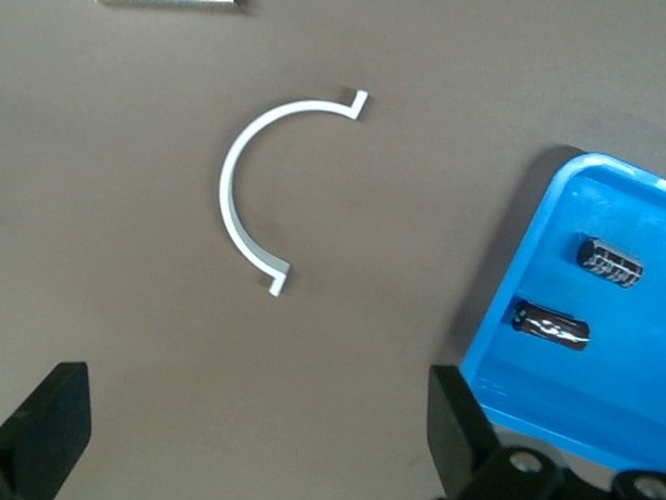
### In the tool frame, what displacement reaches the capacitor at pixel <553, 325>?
In the end effector's own frame, reaching the capacitor at pixel <553, 325> takes a move of 9.6 in to the right, 4.0 in down and 13.6 in forward.

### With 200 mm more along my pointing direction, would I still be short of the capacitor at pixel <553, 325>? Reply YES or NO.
YES

